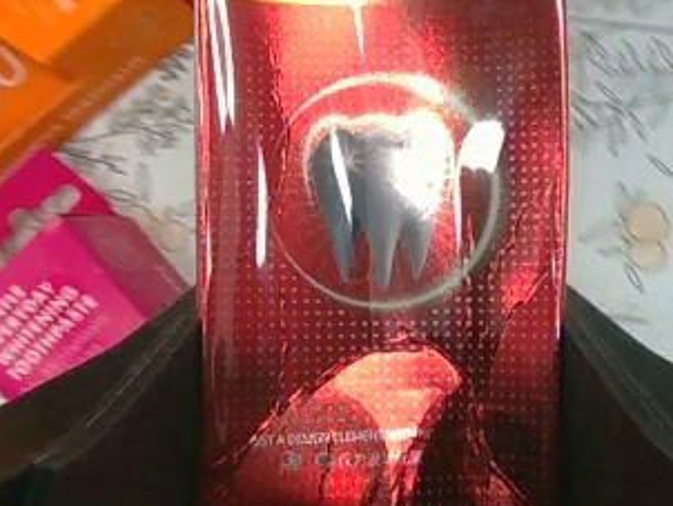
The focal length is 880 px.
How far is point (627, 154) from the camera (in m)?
0.215
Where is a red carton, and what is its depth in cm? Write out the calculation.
Pixel: (382, 210)
Opposite edges: (199, 89), (565, 87)
Apparent size = √((565 − 199)² + (89 − 87)²) = 366 px
True size ≈ 5.2 cm
Distance = focal length × true size ÷ apparent size = 880 × 5.2 ÷ 366 = 12.5 cm
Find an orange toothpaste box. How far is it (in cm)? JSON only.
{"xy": [25, 34], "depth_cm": 19.9}
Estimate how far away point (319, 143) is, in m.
0.122
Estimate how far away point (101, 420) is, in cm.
8.6
